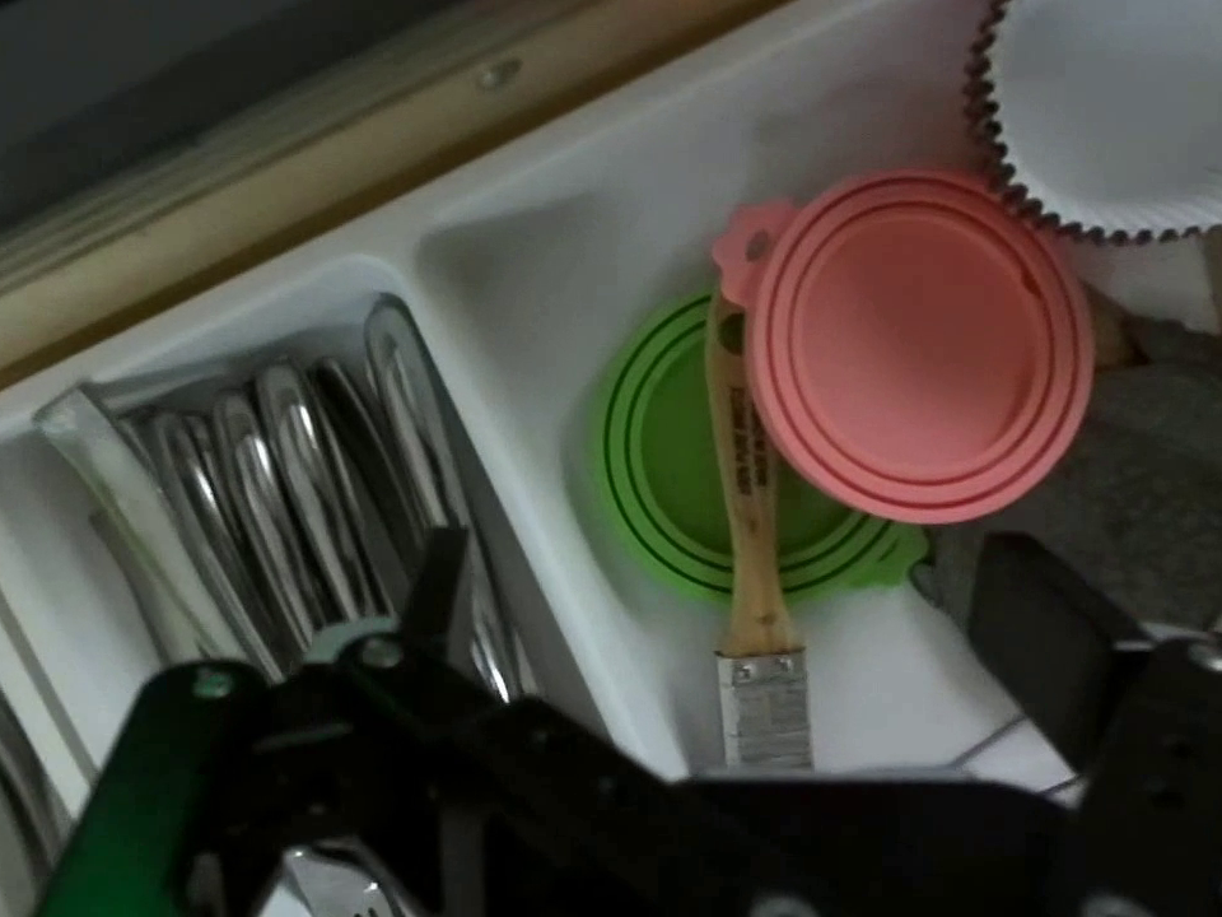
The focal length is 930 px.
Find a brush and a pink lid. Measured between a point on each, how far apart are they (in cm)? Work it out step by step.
Brush: pixel (752, 535), depth ≈ 25.0 cm
Pink lid: pixel (918, 344), depth ≈ 23.4 cm
Difference across the image ≈ 6.2 cm
Depth difference = 25.0 - 23.4 = 1.6 cm
Straight-line distance = √(difference across the image² + depth difference²) = √(6.2² + 1.6²) = 6.4 cm
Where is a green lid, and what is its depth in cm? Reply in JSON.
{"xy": [670, 460], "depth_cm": 25.6}
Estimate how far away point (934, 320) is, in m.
0.234
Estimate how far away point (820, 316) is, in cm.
23.4
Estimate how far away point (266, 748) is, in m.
0.106
